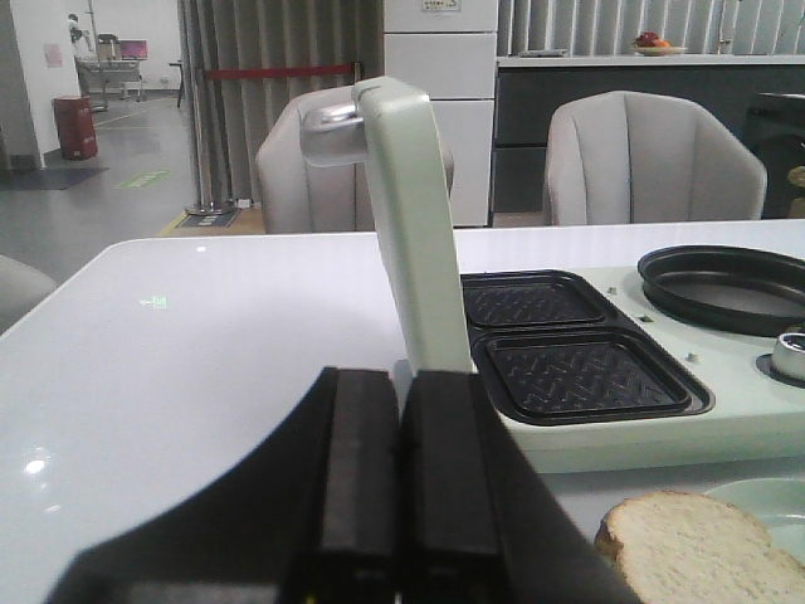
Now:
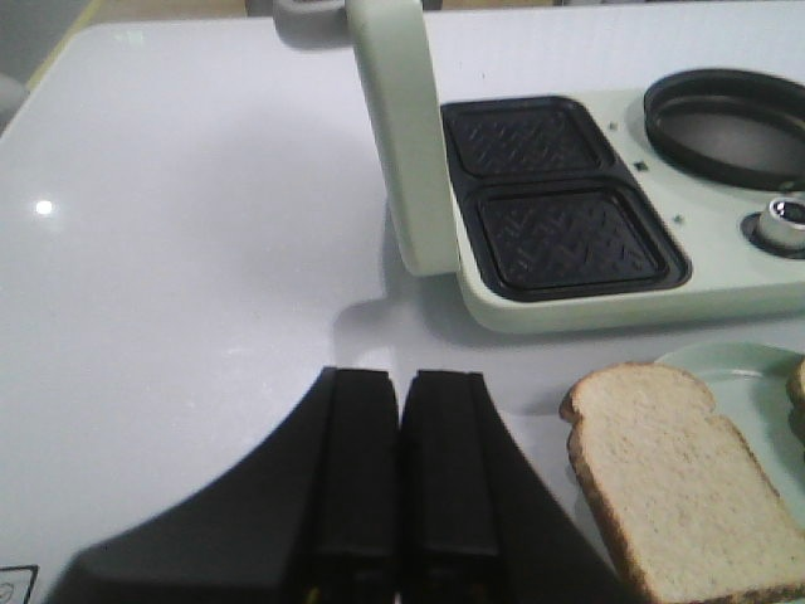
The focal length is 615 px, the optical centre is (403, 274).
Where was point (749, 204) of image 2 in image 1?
[759, 347]
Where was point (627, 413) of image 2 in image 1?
[672, 544]
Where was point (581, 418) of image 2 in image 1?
[621, 546]
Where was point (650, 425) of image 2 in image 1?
[702, 558]
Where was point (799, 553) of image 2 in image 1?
out of view
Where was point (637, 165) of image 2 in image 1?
[641, 318]
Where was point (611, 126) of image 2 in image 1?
[611, 290]
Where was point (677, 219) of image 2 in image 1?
[690, 358]
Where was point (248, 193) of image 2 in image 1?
[257, 360]
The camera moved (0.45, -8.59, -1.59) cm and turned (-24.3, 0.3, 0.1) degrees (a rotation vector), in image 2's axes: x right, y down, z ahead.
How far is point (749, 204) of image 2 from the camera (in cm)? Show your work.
In image 1: (759, 347)
Lens distortion: small
Without the rotation = (759, 347) rotated by (24.3, -0.3, -0.1) degrees = (769, 79)
Disparity in y = 79 - 204 = -125 px
Pixels from centre = 79 - 274 = -195 px
Depth = (focal length * move down - pixels from centre * move ahead) / disparity = (615 * (-8.59) - (-195) * (-1.59)) / (-125) = (-5282.85 - 310.05) / (-125) = -5592.9 / (-125) = 44.7 cm
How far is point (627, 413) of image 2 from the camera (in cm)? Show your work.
In image 1: (672, 544)
Lens distortion: small
Without the rotation = (672, 544) rotated by (24.3, -0.3, -0.1) degrees = (646, 267)
Disparity in y = 267 - 413 = -146 px
Pixels from centre = 267 - 274 = -7 px
Depth = (focal length * move down - pixels from centre * move ahead) / disparity = (615 * (-8.59) - (-7) * (-1.59)) / (-146) = (-5282.85 - 11.13) / (-146) = -5293.98 / (-146) = 36.3 cm
